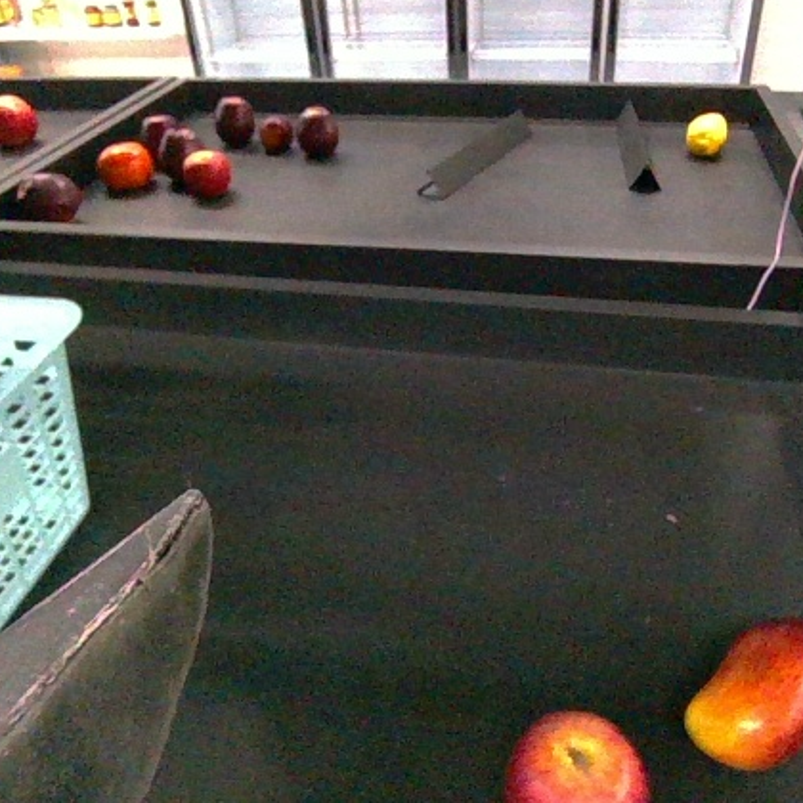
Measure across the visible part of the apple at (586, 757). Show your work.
Real span ≈ 7.0 cm
Opposite edges: (511, 757), (639, 757)
Span in pixels = 639 - 511 = 128 px
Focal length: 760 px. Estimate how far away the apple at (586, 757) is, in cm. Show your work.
Distance from the camera = focal length * real span / span in pixels = 760 * 7.0 / 128 = 41.6 cm
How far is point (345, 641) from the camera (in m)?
0.55
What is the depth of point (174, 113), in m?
1.50
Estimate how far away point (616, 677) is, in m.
0.52
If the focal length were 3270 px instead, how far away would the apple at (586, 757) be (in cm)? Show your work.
Distance from the camera = focal length * real span / span in pixels = 3270 * 7.0 / 128 = 178.8 cm
